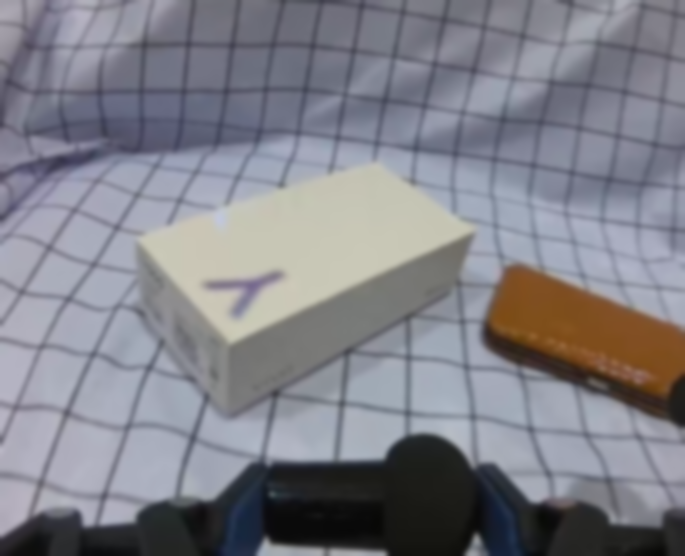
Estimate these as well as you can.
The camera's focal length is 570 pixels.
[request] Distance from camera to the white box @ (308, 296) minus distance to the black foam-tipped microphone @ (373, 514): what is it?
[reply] The gap is 0.144 meters.
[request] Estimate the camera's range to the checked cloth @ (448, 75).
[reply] I'd estimate 0.465 meters.
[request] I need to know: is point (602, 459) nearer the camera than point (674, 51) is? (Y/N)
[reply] Y.
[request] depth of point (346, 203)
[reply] 0.342 meters from the camera.
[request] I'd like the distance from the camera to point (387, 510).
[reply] The depth is 0.124 meters.
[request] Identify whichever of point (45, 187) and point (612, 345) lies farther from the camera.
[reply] Point (45, 187), it's more distant.
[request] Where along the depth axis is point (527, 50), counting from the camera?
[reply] Close to 0.446 meters.
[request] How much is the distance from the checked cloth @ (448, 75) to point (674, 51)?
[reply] 0.203 meters
